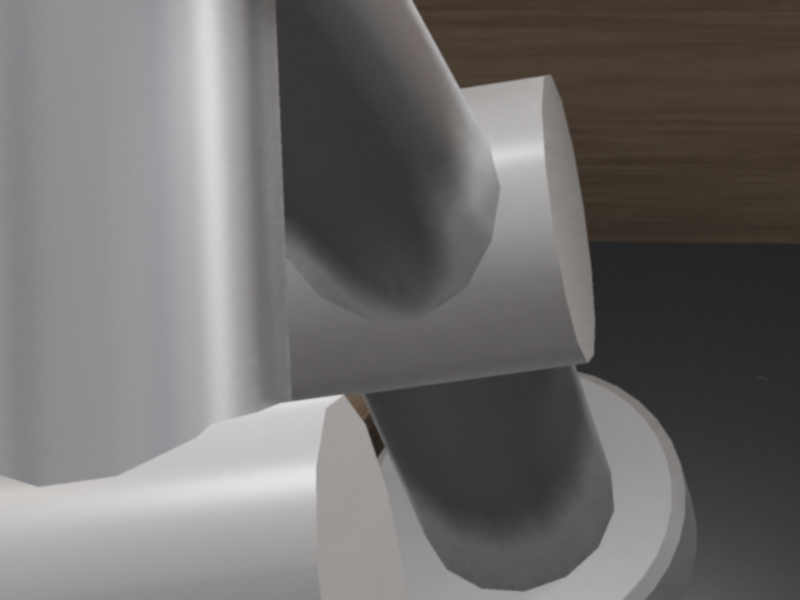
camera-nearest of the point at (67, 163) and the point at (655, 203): point at (67, 163)
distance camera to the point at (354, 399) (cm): 111.7
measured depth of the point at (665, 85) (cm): 108.0
